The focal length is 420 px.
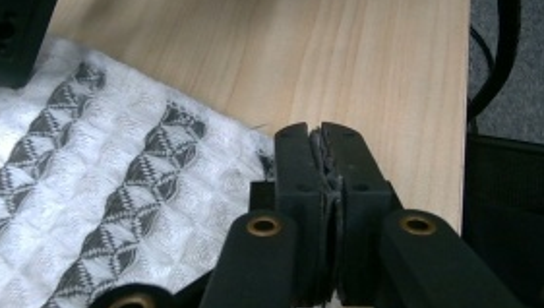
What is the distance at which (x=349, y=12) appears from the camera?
0.145m

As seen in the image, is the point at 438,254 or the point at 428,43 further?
the point at 428,43

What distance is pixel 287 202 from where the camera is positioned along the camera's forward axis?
74mm

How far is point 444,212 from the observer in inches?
4.42

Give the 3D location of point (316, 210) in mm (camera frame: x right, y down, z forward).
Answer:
(8, 10, 73)

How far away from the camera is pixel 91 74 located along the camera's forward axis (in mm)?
133

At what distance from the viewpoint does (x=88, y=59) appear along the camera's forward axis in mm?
136

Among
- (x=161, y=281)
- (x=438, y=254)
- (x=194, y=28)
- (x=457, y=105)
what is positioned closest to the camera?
(x=438, y=254)

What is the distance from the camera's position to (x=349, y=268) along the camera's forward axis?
0.244ft

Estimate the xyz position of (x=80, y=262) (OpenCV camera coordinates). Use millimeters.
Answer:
(-48, 27, 107)

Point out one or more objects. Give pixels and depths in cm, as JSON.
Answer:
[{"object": "striped cloth", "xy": [45, 186], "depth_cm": 11.6}, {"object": "table", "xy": [335, 12], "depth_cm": 14.6}]

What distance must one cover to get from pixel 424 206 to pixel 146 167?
0.253 feet

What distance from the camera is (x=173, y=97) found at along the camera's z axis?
0.130 metres

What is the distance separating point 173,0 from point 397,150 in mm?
98

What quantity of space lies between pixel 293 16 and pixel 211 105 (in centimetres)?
4.5

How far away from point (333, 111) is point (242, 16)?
0.051m

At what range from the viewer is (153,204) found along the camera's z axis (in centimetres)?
11.2

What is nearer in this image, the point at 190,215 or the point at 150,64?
the point at 190,215
